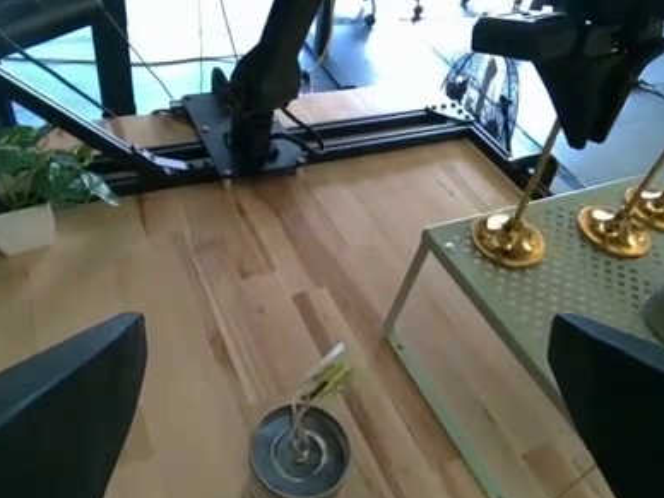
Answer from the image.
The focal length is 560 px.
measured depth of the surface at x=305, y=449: 413 millimetres
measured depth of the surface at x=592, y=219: 544 millimetres
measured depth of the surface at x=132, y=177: 713 millimetres
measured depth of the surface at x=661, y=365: 83 millimetres
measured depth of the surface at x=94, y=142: 640 millimetres
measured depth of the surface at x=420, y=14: 3532 millimetres
